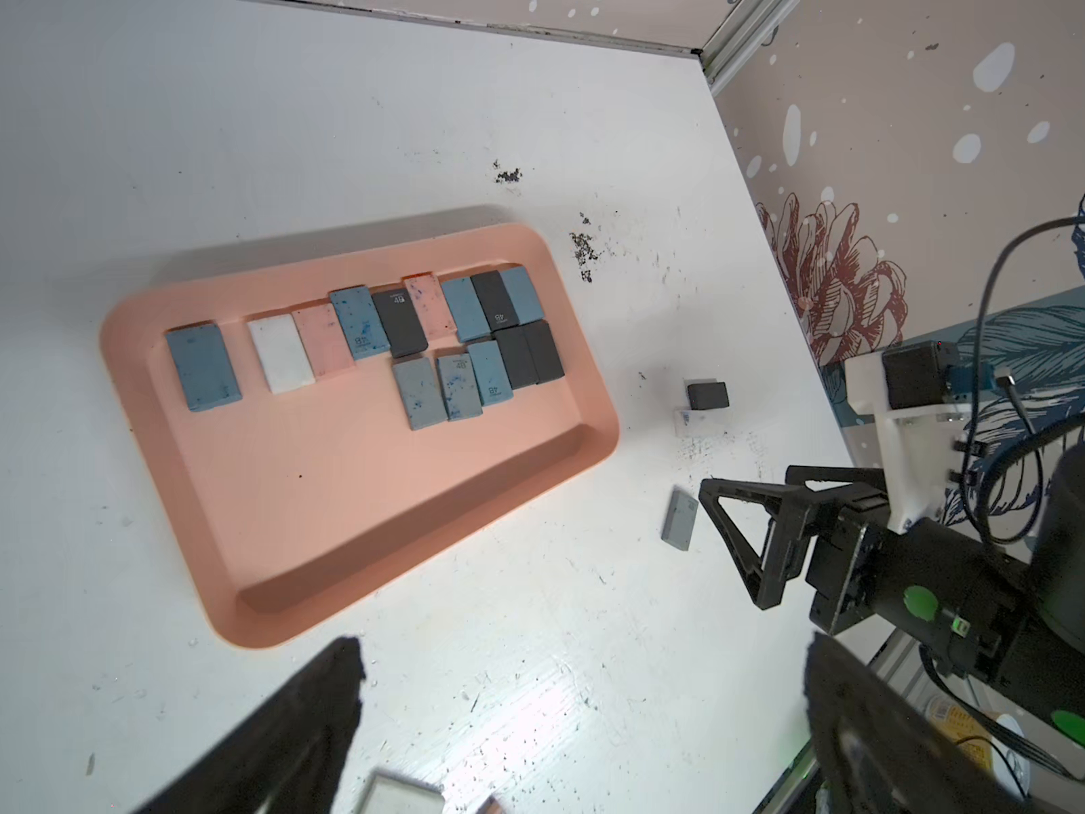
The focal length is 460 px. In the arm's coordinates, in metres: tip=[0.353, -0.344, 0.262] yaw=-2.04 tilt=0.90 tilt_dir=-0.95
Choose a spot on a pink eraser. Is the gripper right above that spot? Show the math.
Pink eraser: at (319, 323)
Spot straight below the gripper: (393, 585)
Gap right in the image ≈ -0.066 m
Gap up in the image ≈ 0.154 m
Image right, in the arm's axes = (cos(yaw), sin(yaw)) = (cos(-2.04), sin(-2.04)) = (-0.452, -0.892)
Image up, in the arm's axes = (-sin(yaw), cos(yaw)) = (0.892, -0.452)
Move = gap right · image right + gap up · image up = -0.066 · (-0.452, -0.892) + 0.154 · (0.892, -0.452) = (0.167, -0.011) m
New position = tip + move = (0.353, -0.344) + (0.167, -0.011) = (0.520, -0.355) m
Distance to move = √(0.167² + (-0.011)²) = 0.167 m
Lined up (within 0.02 m)? 0.167 ≥ 0.02, so no
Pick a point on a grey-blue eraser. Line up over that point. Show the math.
Grey-blue eraser: at (196, 346)
Spot straight below the gripper: (393, 585)
Gap right in the image ≈ -0.124 m
Gap up in the image ≈ 0.128 m
Image right, in the arm's axes = (cos(yaw), sin(yaw)) = (cos(-2.04), sin(-2.04)) = (-0.452, -0.892)
Image up, in the arm's axes = (-sin(yaw), cos(yaw)) = (0.892, -0.452)
Move = gap right · image right + gap up · image up = -0.124 · (-0.452, -0.892) + 0.128 · (0.892, -0.452) = (0.170, 0.053) m
New position = tip + move = (0.353, -0.344) + (0.170, 0.053) = (0.523, -0.291) m
Distance to move = √(0.170² + 0.053²) = 0.178 m
Lined up already (within 0.02 m)? 0.178 ≥ 0.02, so no
